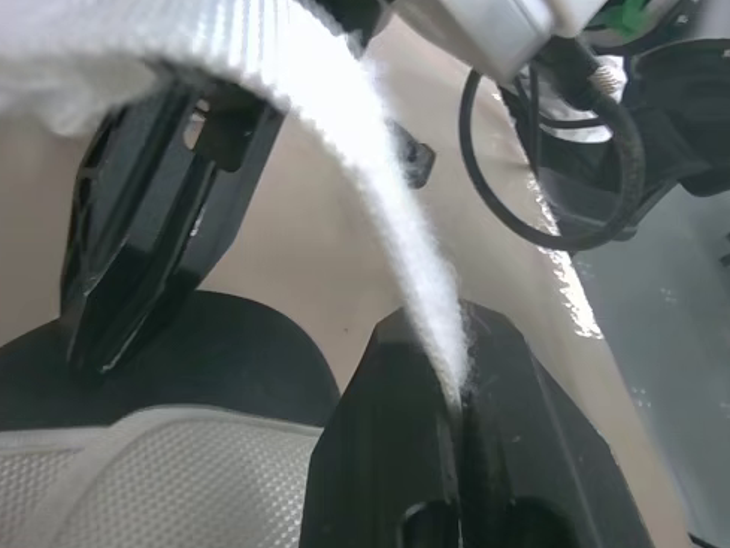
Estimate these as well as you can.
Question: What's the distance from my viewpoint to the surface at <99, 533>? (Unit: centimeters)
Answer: 8.8 centimeters

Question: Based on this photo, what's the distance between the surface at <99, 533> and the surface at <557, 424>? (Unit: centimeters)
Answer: 7.0 centimeters

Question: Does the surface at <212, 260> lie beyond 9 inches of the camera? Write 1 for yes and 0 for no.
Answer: 0

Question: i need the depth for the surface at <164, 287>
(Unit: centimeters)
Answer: 12.8 centimeters

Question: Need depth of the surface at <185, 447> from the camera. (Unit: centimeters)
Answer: 9.9 centimeters

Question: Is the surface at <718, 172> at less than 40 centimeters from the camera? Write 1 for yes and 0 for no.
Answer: 0

